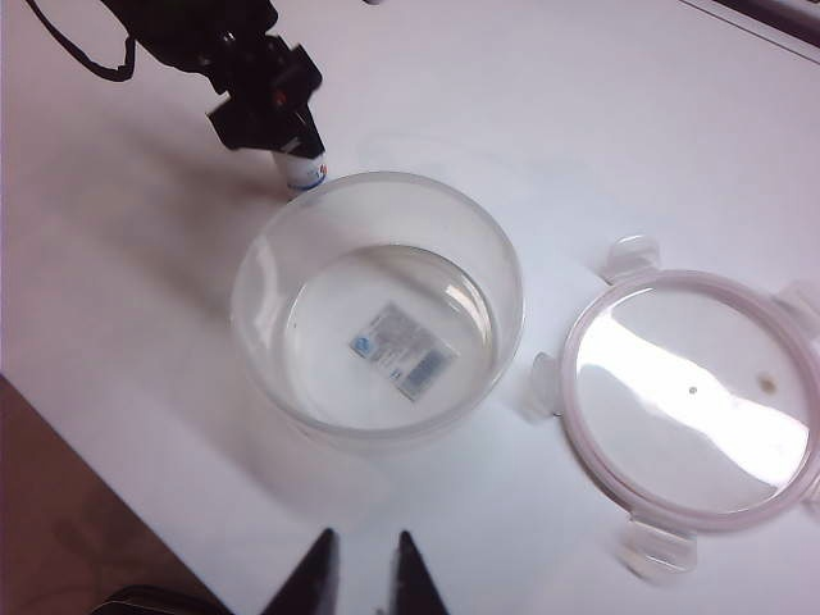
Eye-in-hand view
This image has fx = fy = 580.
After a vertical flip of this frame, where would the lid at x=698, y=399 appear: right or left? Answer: right
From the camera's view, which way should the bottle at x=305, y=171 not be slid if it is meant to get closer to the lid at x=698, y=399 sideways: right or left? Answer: left
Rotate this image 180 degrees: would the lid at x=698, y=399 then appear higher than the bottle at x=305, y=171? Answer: yes
